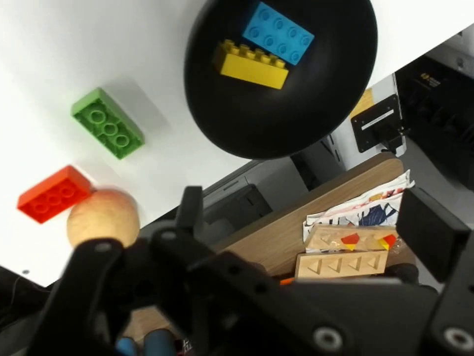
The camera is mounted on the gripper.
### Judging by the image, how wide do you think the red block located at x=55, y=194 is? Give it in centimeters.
3.7cm

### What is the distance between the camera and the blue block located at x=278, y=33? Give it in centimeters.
32.6cm

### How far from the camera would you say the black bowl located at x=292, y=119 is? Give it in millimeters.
371mm

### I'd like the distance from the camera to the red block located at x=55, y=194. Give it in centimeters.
36.4cm

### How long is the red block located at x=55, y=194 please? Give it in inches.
2.8in

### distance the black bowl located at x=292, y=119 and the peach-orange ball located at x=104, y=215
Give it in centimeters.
21.2cm

